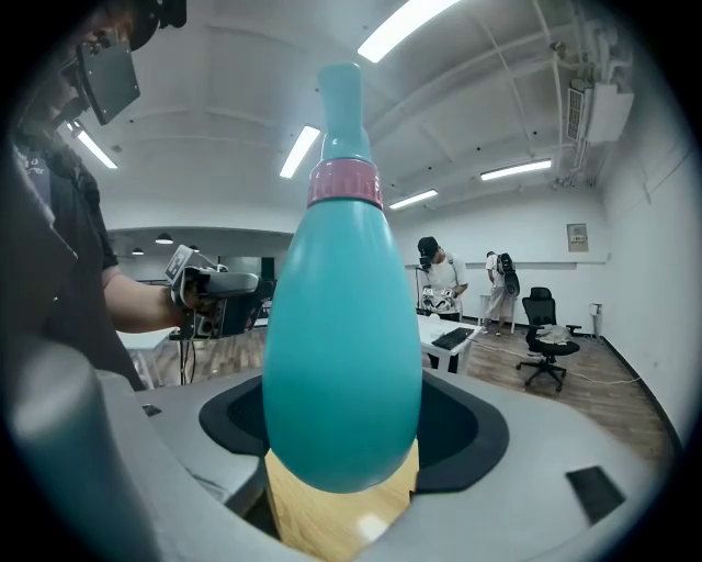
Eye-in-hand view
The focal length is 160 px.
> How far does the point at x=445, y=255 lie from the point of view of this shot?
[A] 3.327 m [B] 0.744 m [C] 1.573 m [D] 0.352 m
[C] 1.573 m
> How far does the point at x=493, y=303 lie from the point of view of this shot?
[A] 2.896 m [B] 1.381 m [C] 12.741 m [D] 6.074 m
[A] 2.896 m
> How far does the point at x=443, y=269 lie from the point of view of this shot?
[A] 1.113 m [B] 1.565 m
[B] 1.565 m
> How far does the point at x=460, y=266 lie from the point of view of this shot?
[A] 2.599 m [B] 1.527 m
[B] 1.527 m
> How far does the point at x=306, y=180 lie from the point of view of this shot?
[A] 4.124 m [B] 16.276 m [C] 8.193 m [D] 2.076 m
[A] 4.124 m
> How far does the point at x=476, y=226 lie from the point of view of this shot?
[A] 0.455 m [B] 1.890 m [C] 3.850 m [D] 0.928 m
[C] 3.850 m
